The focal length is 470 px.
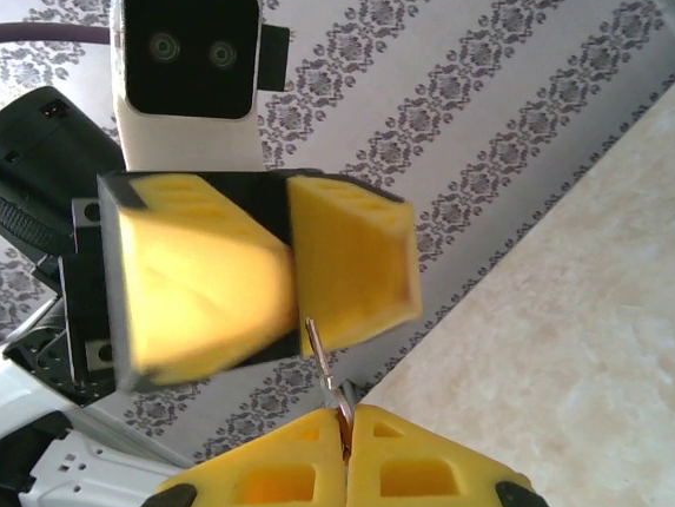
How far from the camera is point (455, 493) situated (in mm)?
63

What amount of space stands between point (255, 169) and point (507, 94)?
588mm

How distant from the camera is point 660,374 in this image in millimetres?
372

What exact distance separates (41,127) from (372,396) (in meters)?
0.564

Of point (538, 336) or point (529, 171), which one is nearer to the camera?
point (538, 336)

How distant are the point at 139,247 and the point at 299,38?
0.577 meters

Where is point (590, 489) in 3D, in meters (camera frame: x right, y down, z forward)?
(0.198, 0.185, 0.356)

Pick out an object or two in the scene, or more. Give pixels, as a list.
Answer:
- key (325, 374)

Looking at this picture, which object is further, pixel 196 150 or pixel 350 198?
pixel 196 150

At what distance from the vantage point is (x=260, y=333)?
92 millimetres

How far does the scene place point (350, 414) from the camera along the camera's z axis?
0.086 metres

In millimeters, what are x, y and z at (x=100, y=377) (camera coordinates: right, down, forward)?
(-77, 40, 149)

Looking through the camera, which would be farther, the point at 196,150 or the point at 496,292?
the point at 496,292

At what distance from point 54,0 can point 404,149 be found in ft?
1.537

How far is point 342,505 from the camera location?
60 millimetres

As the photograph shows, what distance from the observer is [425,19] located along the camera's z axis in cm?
61.1

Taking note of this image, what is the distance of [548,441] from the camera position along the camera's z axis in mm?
410

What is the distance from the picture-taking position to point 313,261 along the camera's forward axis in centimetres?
13.4
